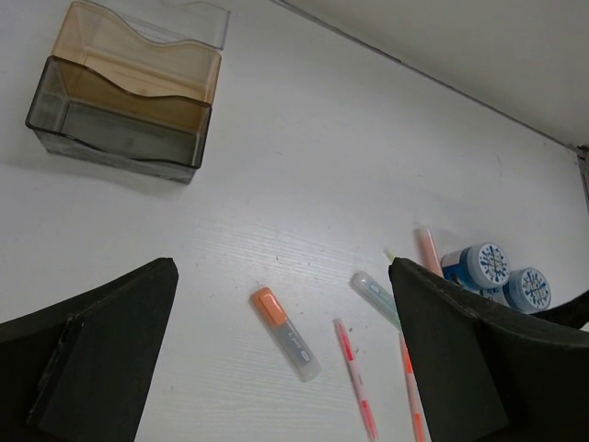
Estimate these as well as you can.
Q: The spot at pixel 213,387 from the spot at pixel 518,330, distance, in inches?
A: Around 14.1 in, point to point.
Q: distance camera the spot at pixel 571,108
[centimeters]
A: 73.3 cm.
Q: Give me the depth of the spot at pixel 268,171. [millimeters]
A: Somewhere near 477 mm.
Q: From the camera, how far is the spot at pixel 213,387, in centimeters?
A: 37.2 cm, roughly.
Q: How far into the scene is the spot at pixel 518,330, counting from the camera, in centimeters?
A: Around 7.5 cm.
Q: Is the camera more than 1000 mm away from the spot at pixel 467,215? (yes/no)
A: No
